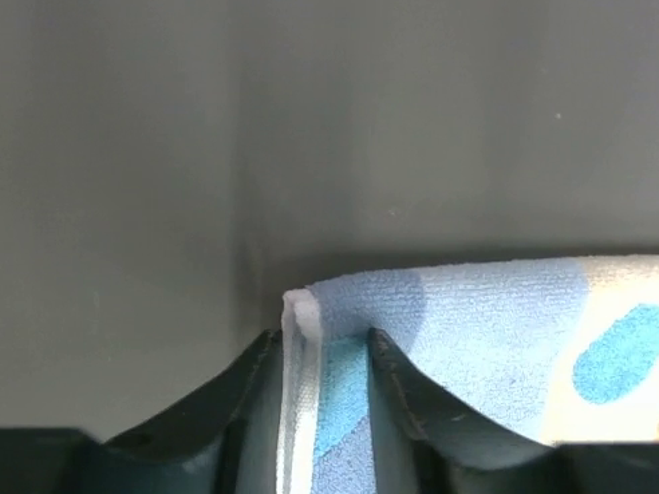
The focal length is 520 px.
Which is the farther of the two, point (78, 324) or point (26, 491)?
point (78, 324)

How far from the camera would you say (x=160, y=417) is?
0.08 m

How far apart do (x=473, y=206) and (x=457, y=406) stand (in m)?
0.09

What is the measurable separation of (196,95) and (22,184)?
0.159 ft

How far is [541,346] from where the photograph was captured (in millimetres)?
160

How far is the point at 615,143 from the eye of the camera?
0.18m

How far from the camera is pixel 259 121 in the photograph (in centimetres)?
14.2

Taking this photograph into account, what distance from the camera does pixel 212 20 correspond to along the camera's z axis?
132 millimetres

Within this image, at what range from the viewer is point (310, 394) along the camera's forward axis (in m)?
0.14

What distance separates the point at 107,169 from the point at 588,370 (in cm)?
15.7

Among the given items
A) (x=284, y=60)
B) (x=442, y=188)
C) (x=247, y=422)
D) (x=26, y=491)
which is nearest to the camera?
(x=26, y=491)

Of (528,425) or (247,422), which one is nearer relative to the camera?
(247,422)

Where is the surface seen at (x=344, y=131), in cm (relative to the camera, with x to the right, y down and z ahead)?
(0.4, -3.2, 15.0)

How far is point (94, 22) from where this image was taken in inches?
4.89

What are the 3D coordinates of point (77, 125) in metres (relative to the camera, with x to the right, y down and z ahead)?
(-0.062, -0.030, 0.129)

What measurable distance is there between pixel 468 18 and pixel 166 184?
0.10m

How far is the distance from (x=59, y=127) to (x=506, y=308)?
0.13 meters

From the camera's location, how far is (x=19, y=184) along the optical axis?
128 millimetres

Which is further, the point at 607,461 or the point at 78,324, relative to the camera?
the point at 78,324

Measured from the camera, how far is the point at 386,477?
10.0 centimetres

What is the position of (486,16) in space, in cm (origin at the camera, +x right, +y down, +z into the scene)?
(4.5, -6.6, 15.4)

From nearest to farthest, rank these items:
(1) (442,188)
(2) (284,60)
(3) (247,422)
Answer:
(3) (247,422), (2) (284,60), (1) (442,188)

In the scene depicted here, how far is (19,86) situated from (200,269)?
6.3 centimetres
